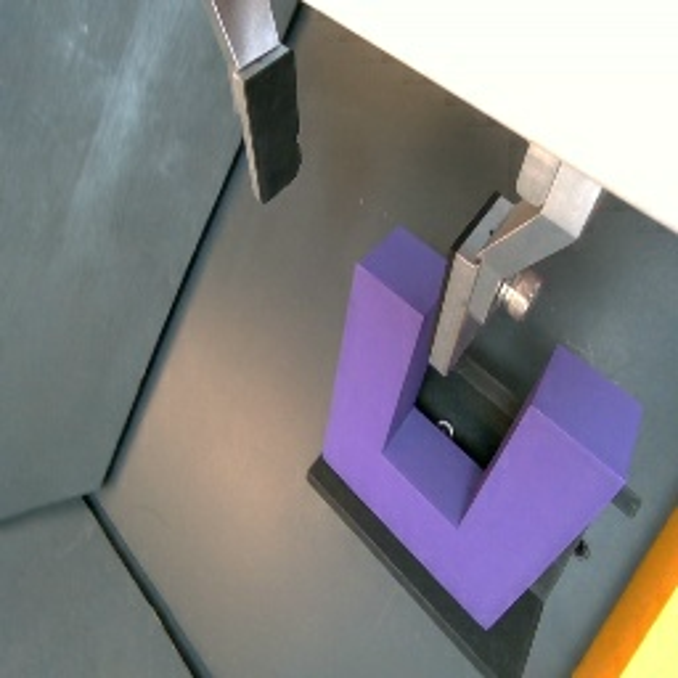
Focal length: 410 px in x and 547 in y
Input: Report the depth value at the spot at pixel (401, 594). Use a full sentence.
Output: The camera's distance to the spot at pixel (401, 594) comes out to 23.3 cm.
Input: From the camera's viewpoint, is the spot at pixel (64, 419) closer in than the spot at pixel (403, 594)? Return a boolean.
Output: false
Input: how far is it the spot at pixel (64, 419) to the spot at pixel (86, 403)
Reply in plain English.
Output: Straight-line distance, the spot at pixel (64, 419) to the spot at pixel (86, 403): 1.7 cm.
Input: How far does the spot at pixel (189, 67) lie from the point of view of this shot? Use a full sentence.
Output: The depth of the spot at pixel (189, 67) is 26.7 cm.
